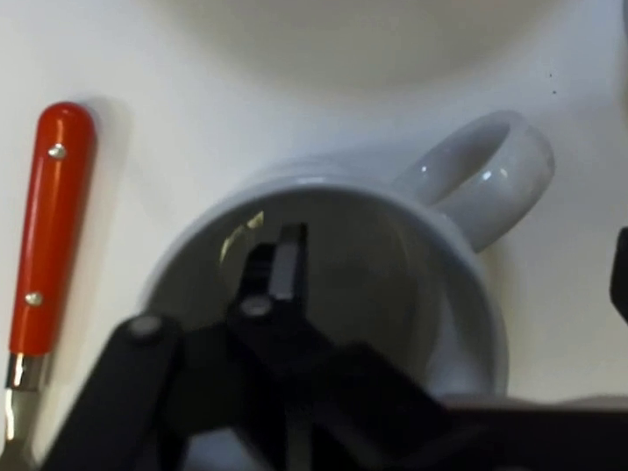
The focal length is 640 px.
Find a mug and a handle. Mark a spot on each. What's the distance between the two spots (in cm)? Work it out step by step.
Mug: at (380, 274), depth ≈ 21.9 cm
Handle: at (64, 132), depth ≈ 21.6 cm
Offset in the image plane ≈ 11.6 cm
Depth offset = 21.9 - 21.6 = 0.3 cm
Straight-line distance = sqrt(offset in the image plane^2 + depth offset^2) = sqrt(11.6^2 + 0.3^2) = 11.6 cm
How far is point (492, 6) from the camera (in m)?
0.223
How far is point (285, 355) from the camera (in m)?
0.105
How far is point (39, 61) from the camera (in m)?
0.222
